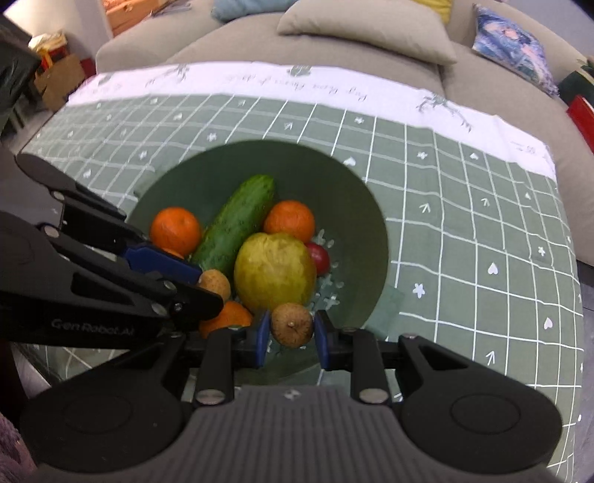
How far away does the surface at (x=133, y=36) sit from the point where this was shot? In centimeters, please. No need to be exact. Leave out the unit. 57
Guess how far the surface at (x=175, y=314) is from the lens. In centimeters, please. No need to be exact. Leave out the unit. 13
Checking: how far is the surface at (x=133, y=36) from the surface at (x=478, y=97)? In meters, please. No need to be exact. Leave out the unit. 0.98
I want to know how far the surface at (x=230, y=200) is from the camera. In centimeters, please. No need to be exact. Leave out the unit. 23
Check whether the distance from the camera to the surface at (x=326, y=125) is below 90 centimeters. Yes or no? Yes.
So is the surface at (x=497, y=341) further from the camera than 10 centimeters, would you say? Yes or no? Yes.
